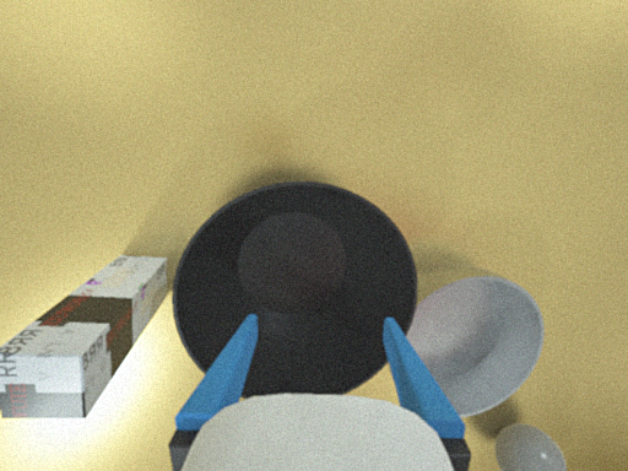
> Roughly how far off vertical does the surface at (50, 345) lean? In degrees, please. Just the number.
0
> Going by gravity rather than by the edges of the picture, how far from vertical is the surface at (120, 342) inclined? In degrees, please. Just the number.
0
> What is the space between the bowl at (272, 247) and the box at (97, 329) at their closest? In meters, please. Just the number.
0.02
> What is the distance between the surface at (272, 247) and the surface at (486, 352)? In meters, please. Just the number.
0.21
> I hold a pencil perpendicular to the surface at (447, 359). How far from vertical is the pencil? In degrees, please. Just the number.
0
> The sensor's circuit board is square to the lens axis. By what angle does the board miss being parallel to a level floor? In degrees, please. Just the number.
17
